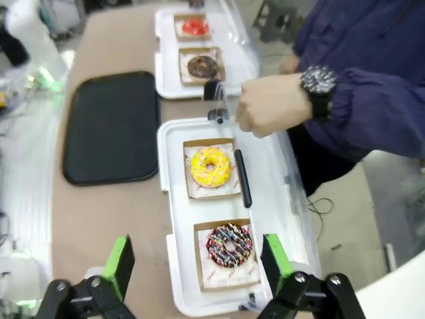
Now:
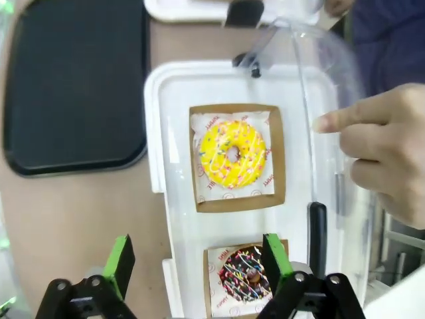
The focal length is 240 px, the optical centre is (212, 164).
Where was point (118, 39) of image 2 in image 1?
[141, 109]
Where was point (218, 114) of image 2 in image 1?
[201, 147]
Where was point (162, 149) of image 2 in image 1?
[167, 165]
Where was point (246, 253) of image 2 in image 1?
[222, 226]
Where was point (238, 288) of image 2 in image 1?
[219, 252]
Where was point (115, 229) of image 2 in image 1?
[135, 218]
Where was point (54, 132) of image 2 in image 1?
[100, 159]
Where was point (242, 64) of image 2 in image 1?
[212, 116]
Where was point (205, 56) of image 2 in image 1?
[192, 117]
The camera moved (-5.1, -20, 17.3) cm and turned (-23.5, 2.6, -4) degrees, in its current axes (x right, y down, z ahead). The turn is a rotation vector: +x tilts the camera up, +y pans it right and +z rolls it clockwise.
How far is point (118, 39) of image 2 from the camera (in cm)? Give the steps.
Match in image 1: (141, 109)
Lens distortion: too large to triangulate
Depth ≈ 32.6 cm
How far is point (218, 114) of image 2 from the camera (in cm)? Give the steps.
Match in image 1: (201, 147)
Lens distortion: small
Corrected for the turn = (201, 147) rotated by (23.5, -2.6, 4) degrees = (193, 37)
Parallax in y = 37 − 114 = -77 px
Pixels from centre = 37 − 164 = -127 px
Depth = (focal length × move down − pixels from centre × move ahead) / parallax = (240 × (-20) − (-127) × 17.3) / (-77) = (-4800 − (-2197.1)) / (-77) = -2602.9 / (-77) = 33.8 cm
